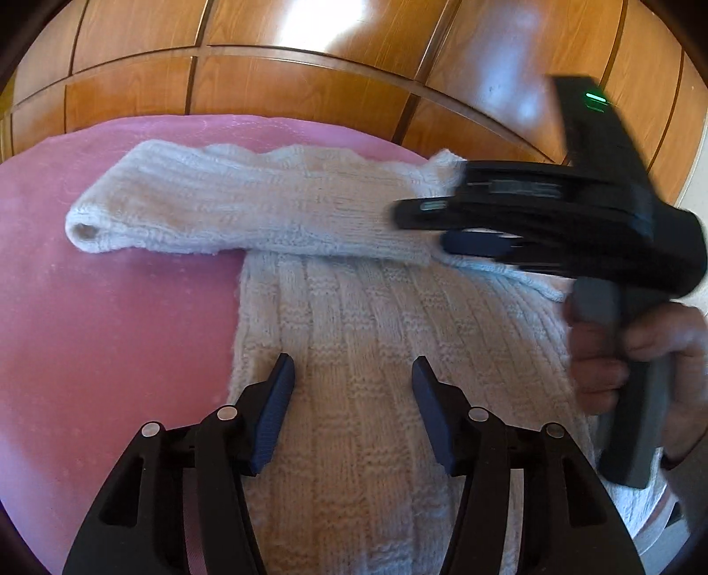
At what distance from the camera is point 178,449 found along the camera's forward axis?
2.46 inches

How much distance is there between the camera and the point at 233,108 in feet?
1.153

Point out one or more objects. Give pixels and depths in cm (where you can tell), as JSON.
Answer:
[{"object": "white sweater", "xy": [354, 336], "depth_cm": 13.9}, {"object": "pink bed", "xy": [111, 319]}]

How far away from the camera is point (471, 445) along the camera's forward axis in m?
0.069

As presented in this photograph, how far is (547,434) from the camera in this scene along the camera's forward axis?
0.064 m

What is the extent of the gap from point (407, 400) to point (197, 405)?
9.3 centimetres

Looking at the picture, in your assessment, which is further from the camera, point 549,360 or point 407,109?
point 407,109

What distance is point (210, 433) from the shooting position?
6.6 centimetres

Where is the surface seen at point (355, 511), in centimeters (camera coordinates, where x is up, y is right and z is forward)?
(-8.3, 0.0, 7.9)

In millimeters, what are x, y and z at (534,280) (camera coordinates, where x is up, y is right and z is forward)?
(12, 156, 202)

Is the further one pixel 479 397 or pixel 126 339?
pixel 479 397

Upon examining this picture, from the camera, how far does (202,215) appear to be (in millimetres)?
152

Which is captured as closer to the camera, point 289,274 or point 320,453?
point 320,453

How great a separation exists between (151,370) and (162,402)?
16 millimetres

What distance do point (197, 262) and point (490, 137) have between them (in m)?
0.534

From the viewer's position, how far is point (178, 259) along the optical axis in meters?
0.137

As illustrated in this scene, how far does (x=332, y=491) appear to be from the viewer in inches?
3.29

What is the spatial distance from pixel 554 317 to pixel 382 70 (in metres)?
0.431
